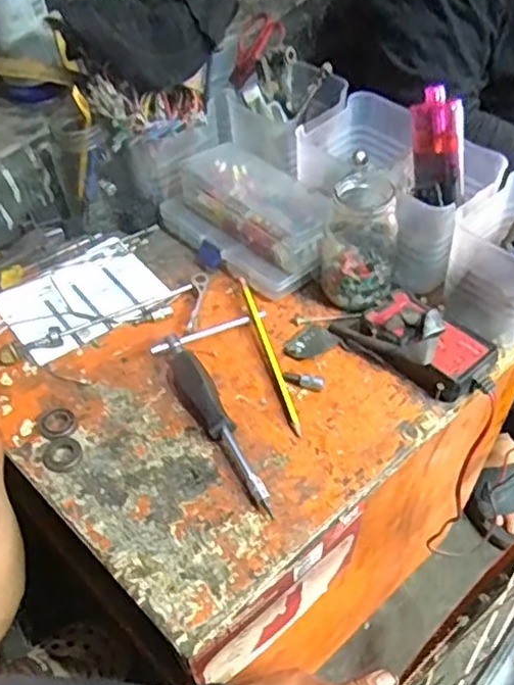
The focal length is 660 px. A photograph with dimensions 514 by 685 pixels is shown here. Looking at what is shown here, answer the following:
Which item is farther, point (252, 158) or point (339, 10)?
point (339, 10)

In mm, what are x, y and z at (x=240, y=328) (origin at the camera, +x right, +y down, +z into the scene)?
(-15, -9, 598)

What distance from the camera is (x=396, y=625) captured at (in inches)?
34.46

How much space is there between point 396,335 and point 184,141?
0.932 feet

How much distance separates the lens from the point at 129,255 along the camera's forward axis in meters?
0.673

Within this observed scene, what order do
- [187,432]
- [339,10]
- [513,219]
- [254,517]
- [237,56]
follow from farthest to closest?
[339,10], [237,56], [513,219], [187,432], [254,517]

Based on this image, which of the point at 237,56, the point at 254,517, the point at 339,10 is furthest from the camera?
the point at 339,10

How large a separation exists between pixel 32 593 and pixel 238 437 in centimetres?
52.1

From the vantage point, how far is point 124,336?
1.974 feet

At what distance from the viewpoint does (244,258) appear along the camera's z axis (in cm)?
64.1

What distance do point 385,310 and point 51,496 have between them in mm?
314

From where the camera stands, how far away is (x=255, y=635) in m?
0.515

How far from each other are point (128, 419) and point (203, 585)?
16.4 cm

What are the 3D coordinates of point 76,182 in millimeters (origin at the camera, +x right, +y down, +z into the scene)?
(-179, -153, 682)

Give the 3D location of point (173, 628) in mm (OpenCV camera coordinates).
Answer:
(-57, 192, 416)

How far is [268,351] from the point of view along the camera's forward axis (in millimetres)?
580

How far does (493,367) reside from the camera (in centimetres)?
54.7

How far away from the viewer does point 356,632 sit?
0.858m

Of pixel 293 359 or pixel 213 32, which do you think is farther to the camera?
pixel 213 32

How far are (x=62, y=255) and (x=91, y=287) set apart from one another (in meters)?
0.048

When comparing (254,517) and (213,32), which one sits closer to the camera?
(254,517)

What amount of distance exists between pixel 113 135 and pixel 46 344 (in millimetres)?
204

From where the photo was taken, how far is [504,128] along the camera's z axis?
0.745 m
